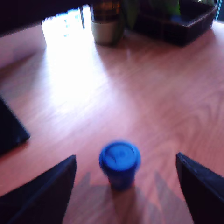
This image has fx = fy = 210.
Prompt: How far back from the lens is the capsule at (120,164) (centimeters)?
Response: 17.5

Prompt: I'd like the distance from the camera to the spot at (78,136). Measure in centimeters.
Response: 25.3

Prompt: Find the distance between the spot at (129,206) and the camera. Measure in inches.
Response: 7.5

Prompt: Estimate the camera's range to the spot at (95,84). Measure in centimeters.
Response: 32.3

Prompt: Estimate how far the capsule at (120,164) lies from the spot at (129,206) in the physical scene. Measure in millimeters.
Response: 46

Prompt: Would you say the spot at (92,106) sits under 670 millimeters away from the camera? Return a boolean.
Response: true

